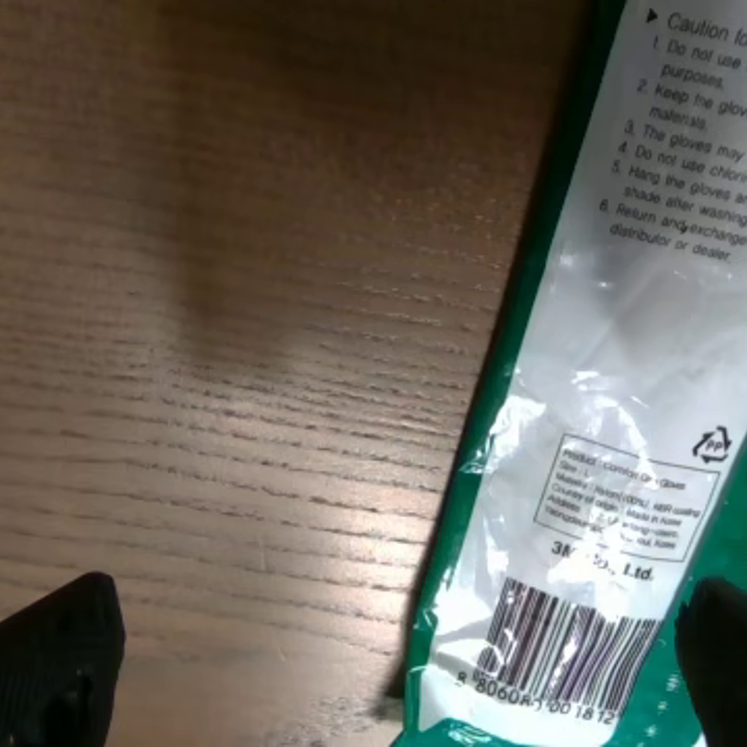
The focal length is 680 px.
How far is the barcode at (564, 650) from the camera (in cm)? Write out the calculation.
Actual span ≈ 3.5 cm
Endpoints: (491, 629), (636, 671)
Span in the image = √((636 − 491)² + (671 − 629)²) = 151 px
Depth = focal length × actual span ÷ span in the image = 680 × 3.5 ÷ 151 = 15.8 cm
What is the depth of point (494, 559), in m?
0.148
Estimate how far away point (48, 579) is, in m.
0.159
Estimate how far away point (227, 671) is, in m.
0.170
